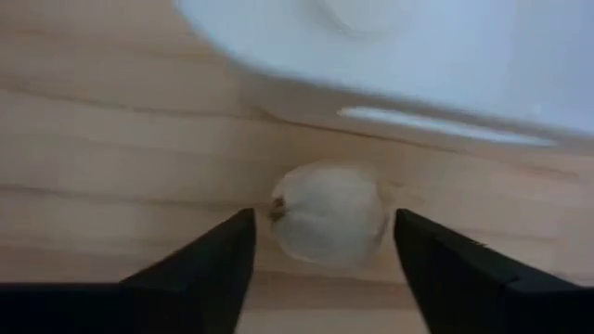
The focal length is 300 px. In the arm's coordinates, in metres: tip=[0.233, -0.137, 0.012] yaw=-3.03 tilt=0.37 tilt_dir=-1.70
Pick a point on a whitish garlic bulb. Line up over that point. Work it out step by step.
Whitish garlic bulb: at (329, 212)
Spot straight below the gripper: (329, 220)
Gap right in the picture ≈ -0.001 m
Gap up in the picture ≈ 0.004 m
Picture right, in the arm's axes = (cos(yaw), sin(yaw)) = (cos(-3.03), sin(-3.03)) = (-0.994, -0.111)
Picture up, in the arm's axes = (-sin(yaw), cos(yaw)) = (0.111, -0.994)
Move = gap right × picture right + gap up × picture up = -0.001 × (-0.994, -0.111) + 0.004 × (0.111, -0.994) = (0.001, -0.004) m
Goal = tip + move = (0.233, -0.137) + (0.001, -0.004) = (0.234, -0.141) m
Length of the move = √(0.001² + (-0.004)²) = 0.004 m
Already lined up (within 0.02 m)? 0.004 < 0.02, so yes
